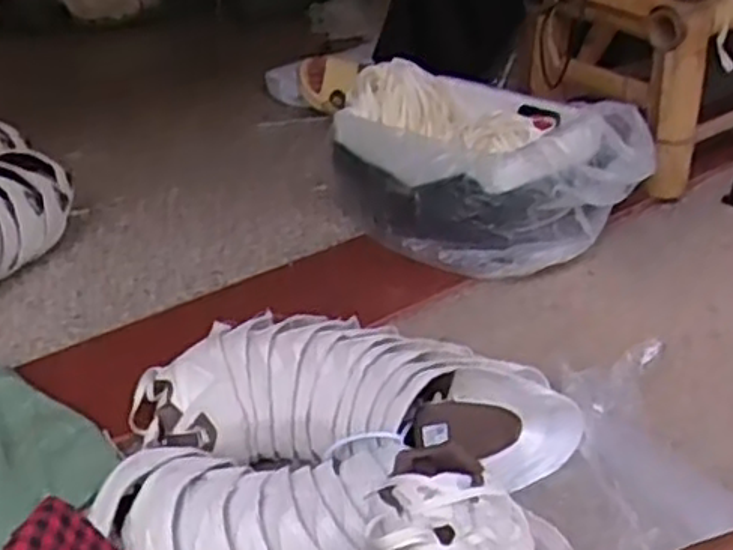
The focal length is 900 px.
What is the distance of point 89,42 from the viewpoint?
2196 millimetres

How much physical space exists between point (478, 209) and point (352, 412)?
38.4 centimetres

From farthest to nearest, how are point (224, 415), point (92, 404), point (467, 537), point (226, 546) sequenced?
point (92, 404)
point (224, 415)
point (226, 546)
point (467, 537)

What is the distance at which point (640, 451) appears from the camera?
89.8cm

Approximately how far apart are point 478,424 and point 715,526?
0.252 m

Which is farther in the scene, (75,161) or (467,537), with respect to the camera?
(75,161)

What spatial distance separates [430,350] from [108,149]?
0.940 m

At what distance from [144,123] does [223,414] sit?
1.014 meters

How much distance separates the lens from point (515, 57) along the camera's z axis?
1.590 metres

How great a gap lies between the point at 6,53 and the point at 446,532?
1.870 metres

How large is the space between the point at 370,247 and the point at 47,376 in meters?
0.473

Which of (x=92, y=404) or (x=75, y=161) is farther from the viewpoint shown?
(x=75, y=161)

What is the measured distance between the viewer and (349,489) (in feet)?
2.632

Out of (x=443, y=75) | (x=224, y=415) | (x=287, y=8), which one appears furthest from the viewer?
(x=287, y=8)

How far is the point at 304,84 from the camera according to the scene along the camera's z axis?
1.699 m

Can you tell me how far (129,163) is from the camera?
1.618 m

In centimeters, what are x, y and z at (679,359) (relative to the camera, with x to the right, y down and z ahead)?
(39.3, 10.7, 110.8)

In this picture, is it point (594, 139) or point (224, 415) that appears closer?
point (224, 415)

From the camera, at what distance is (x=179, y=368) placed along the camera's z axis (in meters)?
0.915

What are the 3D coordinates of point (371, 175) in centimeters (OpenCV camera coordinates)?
(0.8, -14.0, 125.8)

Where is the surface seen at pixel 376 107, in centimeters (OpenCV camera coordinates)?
(1.5, -25.6, 137.1)

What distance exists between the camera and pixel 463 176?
117.1 cm

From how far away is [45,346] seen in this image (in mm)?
1154
